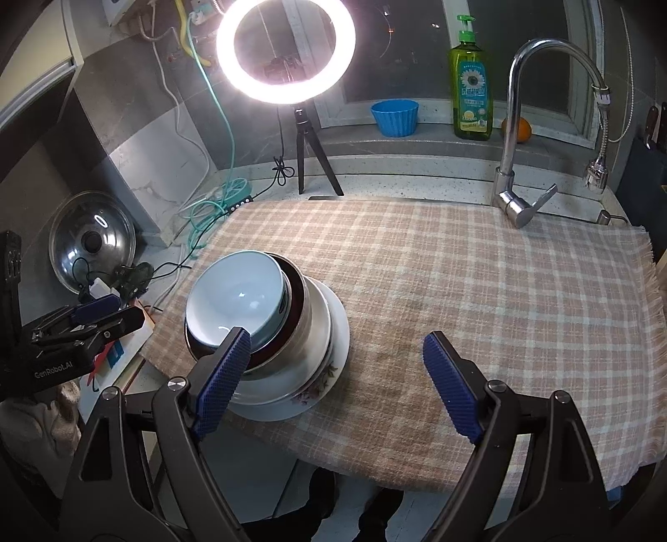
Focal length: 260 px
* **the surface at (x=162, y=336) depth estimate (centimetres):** 38.1
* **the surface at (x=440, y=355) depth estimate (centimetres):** 9.7
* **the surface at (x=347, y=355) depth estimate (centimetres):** 26.8
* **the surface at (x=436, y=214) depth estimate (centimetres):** 41.2
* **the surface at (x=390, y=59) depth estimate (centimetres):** 46.8
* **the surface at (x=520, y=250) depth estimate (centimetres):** 31.9
